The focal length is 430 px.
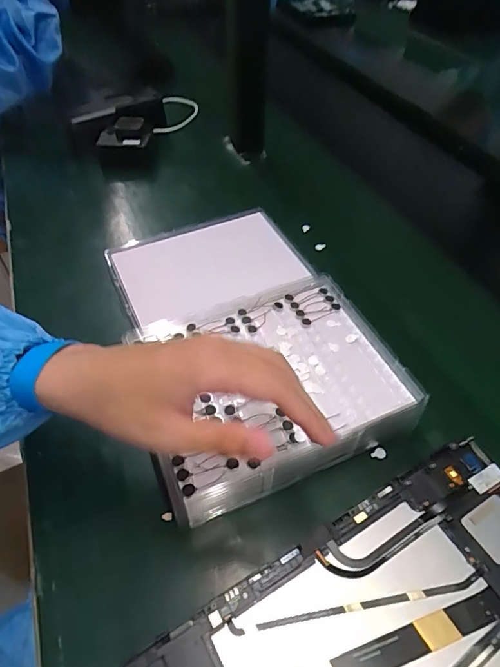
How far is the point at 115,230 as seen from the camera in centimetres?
57.7

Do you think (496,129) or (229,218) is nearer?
(229,218)

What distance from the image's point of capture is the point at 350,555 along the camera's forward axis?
0.239 meters

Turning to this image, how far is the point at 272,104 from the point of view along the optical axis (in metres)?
0.647

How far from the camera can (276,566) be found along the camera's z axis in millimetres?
232

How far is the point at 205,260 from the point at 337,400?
33.4cm

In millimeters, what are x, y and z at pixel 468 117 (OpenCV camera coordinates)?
(728, -721, 1423)

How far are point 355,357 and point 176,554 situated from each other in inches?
8.72

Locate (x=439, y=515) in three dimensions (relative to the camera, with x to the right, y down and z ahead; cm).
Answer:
(11.0, 10.6, 24.8)

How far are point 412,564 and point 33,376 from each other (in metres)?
0.246

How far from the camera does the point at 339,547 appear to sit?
0.241m

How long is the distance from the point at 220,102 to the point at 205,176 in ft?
0.430

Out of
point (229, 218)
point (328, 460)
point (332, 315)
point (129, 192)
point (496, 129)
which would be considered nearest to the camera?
point (328, 460)

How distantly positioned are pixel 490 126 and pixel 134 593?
155.9 centimetres

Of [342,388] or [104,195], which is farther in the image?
[104,195]

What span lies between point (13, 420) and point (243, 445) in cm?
15.4

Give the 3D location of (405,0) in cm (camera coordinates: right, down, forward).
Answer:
(46.1, -98.5, 126.5)

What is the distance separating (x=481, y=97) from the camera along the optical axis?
137.5cm

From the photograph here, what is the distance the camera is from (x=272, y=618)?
21.9 centimetres

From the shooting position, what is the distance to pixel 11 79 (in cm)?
78.3

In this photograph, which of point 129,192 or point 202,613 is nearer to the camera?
point 202,613

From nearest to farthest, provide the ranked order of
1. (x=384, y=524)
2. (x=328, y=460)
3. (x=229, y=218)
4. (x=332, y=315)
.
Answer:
(x=384, y=524), (x=328, y=460), (x=332, y=315), (x=229, y=218)

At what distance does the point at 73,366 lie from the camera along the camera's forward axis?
0.262 meters
